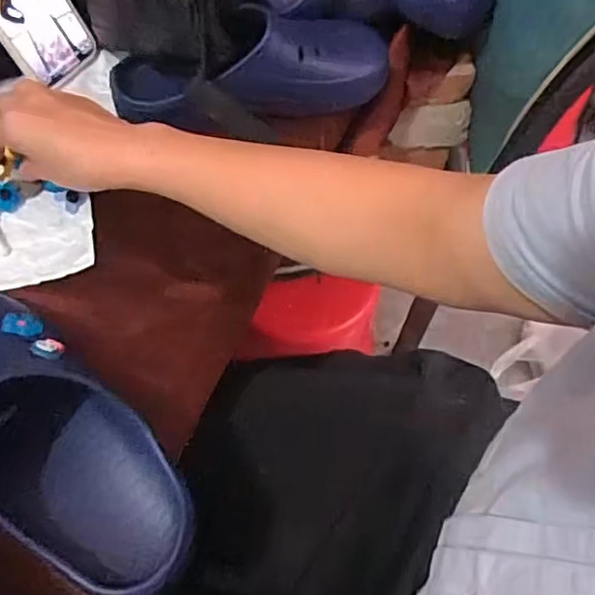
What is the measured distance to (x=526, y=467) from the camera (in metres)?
0.284

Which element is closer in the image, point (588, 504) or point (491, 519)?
point (588, 504)

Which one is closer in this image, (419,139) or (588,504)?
(588,504)

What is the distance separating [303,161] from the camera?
0.442 m

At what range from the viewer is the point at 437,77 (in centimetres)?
68.7

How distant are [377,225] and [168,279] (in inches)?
6.72

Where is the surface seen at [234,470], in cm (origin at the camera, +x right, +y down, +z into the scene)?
(-4.9, 13.3, 49.0)

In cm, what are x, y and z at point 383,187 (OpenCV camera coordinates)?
(5.9, -7.5, 42.4)

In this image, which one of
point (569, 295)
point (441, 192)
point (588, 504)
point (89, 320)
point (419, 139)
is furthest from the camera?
point (419, 139)

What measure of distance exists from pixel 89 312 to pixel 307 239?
172 mm

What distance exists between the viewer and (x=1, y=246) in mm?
488

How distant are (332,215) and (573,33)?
30.1 centimetres

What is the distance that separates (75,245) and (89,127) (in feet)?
0.330

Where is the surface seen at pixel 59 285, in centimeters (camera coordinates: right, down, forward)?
(-18.2, -0.9, 47.6)

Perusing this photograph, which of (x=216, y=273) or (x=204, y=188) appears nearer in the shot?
(x=204, y=188)

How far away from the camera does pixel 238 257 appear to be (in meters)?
0.505

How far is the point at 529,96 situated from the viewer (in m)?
0.618

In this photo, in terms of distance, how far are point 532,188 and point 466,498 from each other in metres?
0.161

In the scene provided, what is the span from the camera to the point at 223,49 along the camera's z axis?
1.741ft

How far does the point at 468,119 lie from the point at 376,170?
1.142ft

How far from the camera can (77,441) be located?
0.395m

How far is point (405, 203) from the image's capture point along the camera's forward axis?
1.366 ft

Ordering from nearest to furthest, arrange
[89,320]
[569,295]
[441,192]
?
[569,295] < [441,192] < [89,320]
